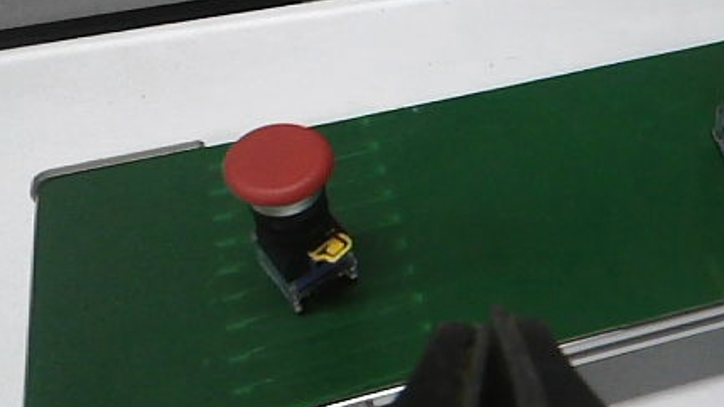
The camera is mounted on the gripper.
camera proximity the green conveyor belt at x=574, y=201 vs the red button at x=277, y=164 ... the red button
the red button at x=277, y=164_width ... 4 centimetres
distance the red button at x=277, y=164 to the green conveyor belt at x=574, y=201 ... 14 centimetres
